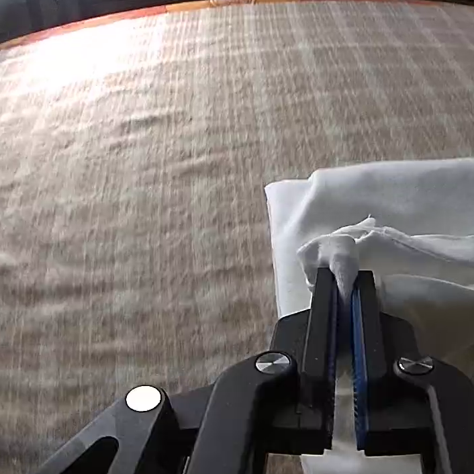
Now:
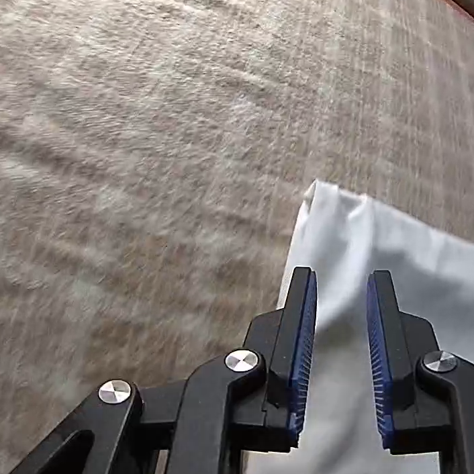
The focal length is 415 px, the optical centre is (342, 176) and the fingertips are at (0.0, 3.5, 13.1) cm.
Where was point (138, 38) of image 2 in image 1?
[103, 178]
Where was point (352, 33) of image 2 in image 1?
[275, 78]
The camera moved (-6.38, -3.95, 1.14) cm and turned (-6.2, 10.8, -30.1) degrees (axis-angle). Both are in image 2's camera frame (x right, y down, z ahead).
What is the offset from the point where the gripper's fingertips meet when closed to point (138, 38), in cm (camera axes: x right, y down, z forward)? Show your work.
Same point in image 1: (103, 178)
Lens distortion: too large to triangulate
Estimated depth ~ 19.4 cm
Right of the camera ~ -10.9 cm
Down from the camera ~ -7.4 cm
From the fingertips = (right, down, depth) - fingertips = (-10.9, -7.4, 19.4) - (0.0, 3.5, 13.1) = (-10.9, -10.9, 6.3) cm
Between the fingers? no
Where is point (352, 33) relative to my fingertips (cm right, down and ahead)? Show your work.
Same point in image 1: (275, 78)
Lens distortion: small
Corrected for the turn = (275, 78) rotated by (6.2, -10.8, 30.1) degrees = (267, -17)
Parallax in x = 267 - 352 = -85 px
Pixels from centre = 267 - 342 = -75 px
Depth = (focal length * move right - pixels from centre * move ahead) / parallax = (415 * (-6.38) - (-75) * 1.14) / (-85) = (-2647.7 - (-85.5)) / (-85) = -2562.2 / (-85) = 30.1 cm
Right of the camera ~ 0.7 cm
Down from the camera ~ -10.8 cm
From the fingertips = (right, down, depth) - fingertips = (0.7, -10.8, 30.1) - (0.0, 3.5, 13.1) = (0.7, -14.3, 17.0) cm
Between the fingers? no
